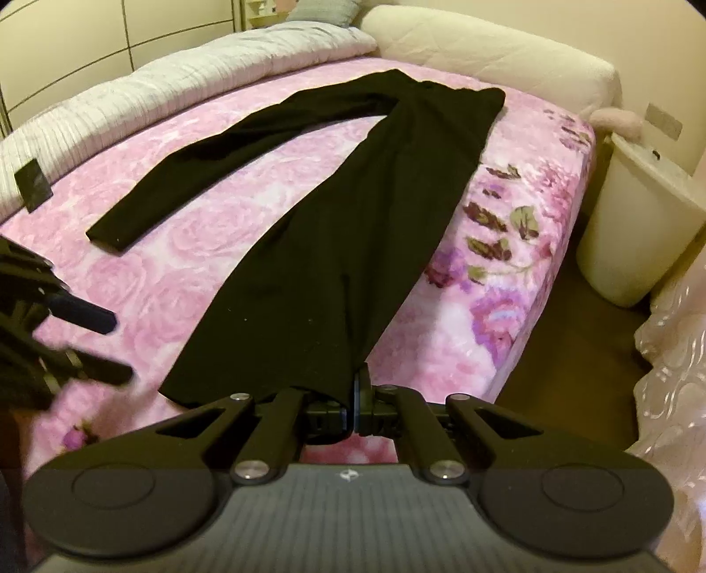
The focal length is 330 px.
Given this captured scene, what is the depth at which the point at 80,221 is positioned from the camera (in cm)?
39.1

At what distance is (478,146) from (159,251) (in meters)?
0.508

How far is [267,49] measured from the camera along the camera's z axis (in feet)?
2.714

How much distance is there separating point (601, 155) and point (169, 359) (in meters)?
1.324

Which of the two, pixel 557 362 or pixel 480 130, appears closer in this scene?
pixel 480 130

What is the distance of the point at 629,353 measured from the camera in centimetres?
86.0

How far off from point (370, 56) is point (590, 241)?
119.7cm

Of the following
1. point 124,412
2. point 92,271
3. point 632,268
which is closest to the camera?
point 124,412

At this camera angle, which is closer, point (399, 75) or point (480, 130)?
point (480, 130)

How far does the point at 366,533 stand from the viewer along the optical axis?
0.042 meters

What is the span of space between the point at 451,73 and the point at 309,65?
537 millimetres

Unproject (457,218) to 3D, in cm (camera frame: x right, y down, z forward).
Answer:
(11.9, -10.2, 36.9)

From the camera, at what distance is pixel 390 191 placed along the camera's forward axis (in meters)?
0.329

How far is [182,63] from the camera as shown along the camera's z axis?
698 millimetres

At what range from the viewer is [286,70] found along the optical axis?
915 millimetres

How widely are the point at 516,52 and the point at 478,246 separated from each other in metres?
1.061

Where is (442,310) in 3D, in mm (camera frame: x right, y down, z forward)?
(76, 5, 285)

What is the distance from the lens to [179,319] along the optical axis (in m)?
0.277

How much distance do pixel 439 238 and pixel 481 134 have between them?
374 millimetres

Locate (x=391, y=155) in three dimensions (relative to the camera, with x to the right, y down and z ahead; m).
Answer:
(0.045, -0.197, 0.403)

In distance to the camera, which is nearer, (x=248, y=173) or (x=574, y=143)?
(x=248, y=173)

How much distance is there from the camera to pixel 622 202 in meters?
0.810

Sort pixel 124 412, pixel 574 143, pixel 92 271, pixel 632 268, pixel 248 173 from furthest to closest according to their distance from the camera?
pixel 632 268
pixel 574 143
pixel 248 173
pixel 92 271
pixel 124 412
